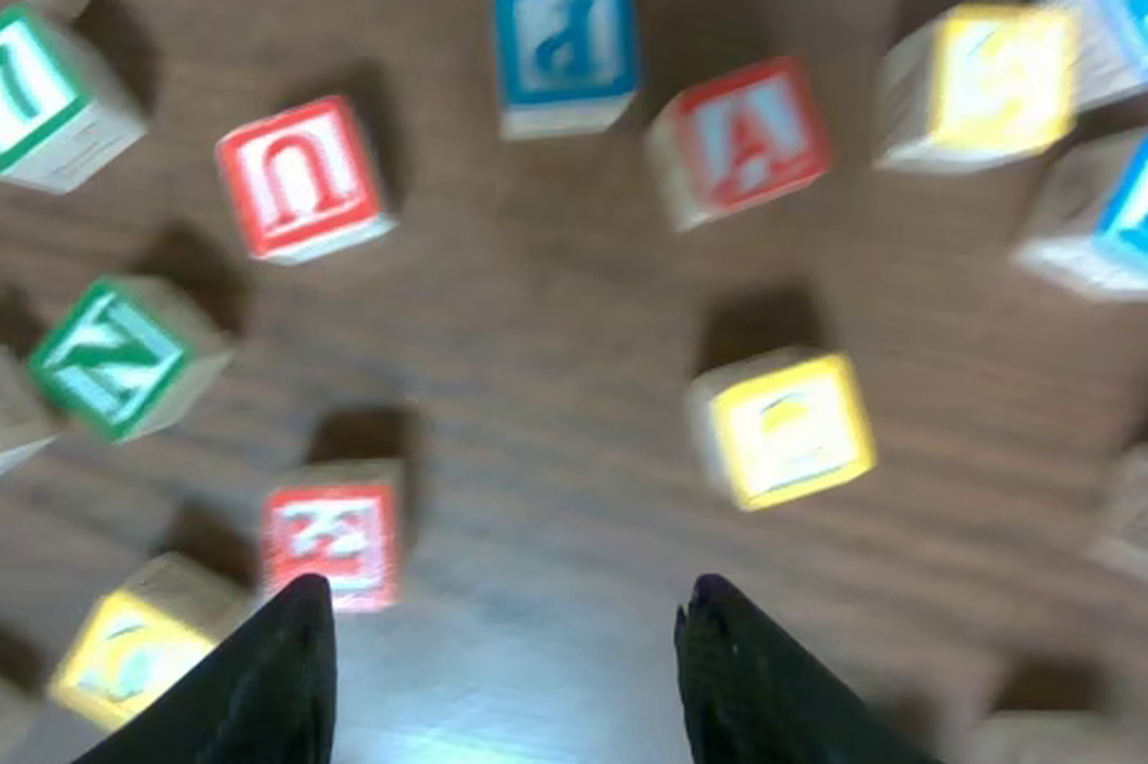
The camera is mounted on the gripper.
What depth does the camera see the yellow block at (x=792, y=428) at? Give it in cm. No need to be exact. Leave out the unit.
19
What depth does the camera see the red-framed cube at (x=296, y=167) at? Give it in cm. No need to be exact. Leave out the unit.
18
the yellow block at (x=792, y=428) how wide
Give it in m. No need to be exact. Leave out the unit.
0.03
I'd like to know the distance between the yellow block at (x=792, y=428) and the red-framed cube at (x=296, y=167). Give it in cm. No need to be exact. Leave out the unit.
13
